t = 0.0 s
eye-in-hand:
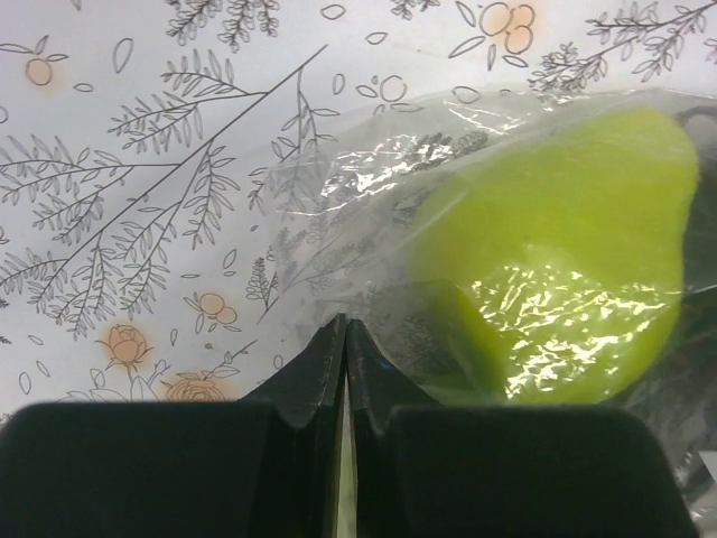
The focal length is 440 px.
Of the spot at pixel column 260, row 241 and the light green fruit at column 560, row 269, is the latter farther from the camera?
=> no
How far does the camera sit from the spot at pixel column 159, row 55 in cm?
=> 14.1
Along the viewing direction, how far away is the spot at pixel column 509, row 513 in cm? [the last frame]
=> 2.8
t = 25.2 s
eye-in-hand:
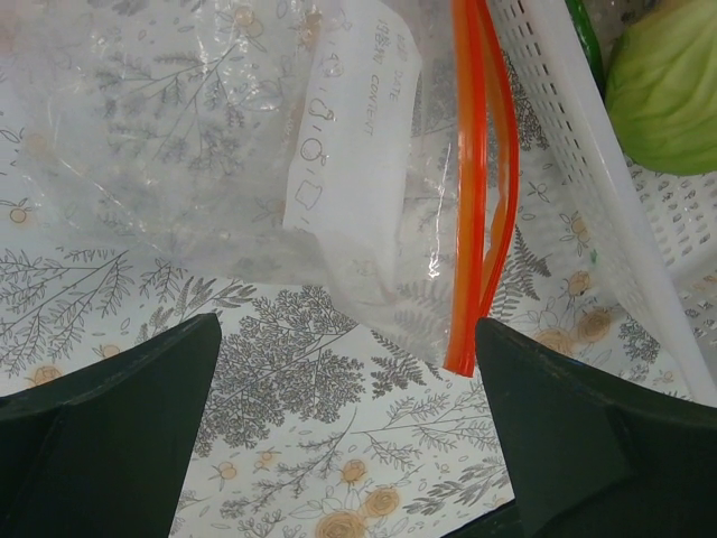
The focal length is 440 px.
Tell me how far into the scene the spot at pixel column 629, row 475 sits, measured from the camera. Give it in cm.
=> 6.8
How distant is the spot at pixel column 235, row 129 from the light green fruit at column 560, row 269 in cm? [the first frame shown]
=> 11.2
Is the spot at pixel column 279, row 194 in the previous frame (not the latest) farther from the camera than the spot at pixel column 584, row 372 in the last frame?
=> yes
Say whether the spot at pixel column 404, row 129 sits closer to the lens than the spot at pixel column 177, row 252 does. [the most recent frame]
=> yes
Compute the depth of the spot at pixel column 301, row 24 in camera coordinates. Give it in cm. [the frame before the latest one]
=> 13.6
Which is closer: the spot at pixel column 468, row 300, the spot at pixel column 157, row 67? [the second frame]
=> spot at pixel column 468, row 300
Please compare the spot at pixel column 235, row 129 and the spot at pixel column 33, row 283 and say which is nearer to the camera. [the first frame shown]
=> spot at pixel column 235, row 129
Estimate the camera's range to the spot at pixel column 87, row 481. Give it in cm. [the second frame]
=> 7.7
